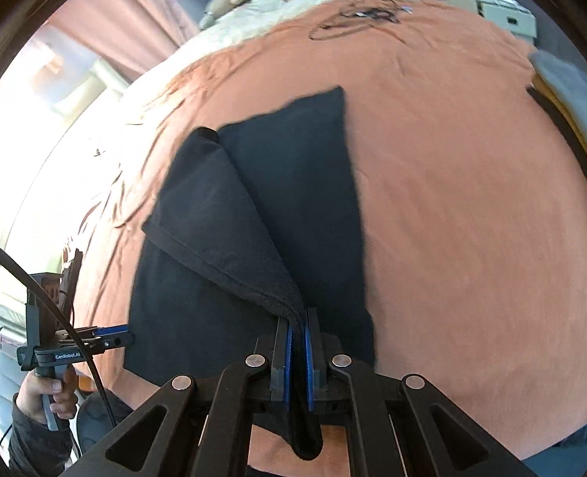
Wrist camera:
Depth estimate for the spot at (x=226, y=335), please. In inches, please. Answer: 6.8
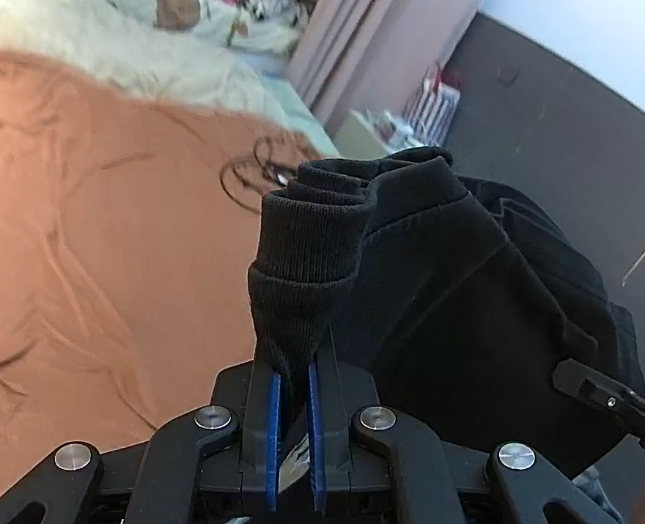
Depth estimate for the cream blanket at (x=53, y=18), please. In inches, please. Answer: 32.8
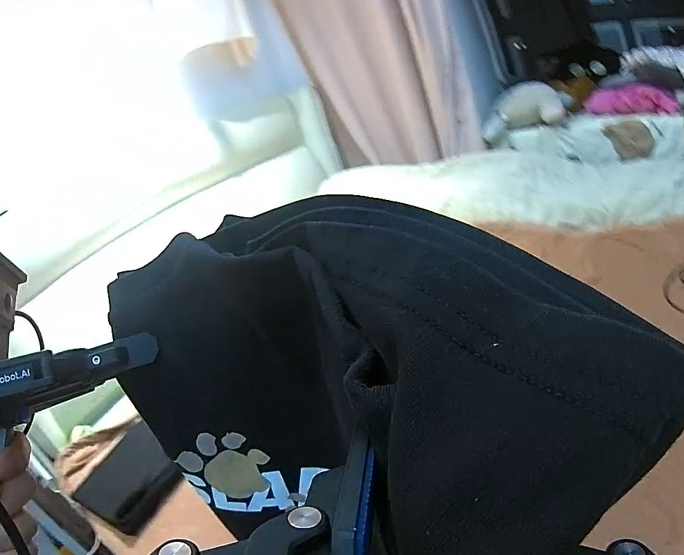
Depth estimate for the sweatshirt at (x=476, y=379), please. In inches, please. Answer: 3.3
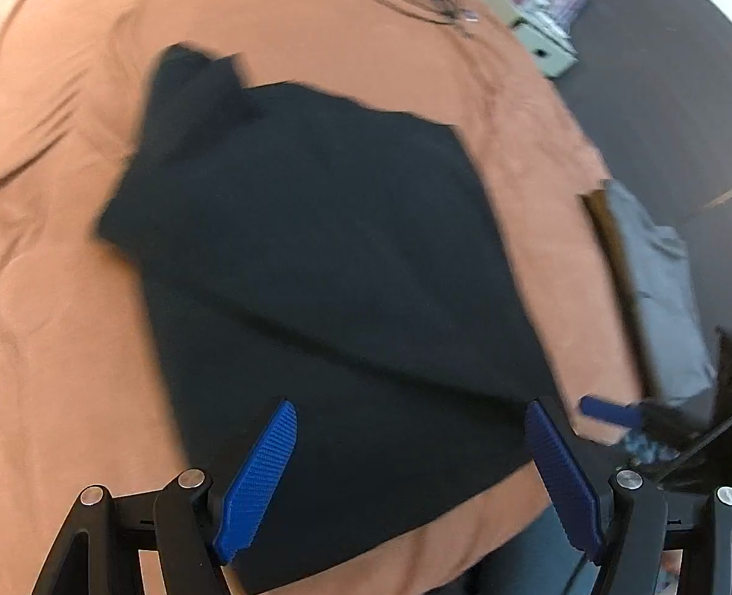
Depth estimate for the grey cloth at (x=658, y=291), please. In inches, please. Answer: 17.6
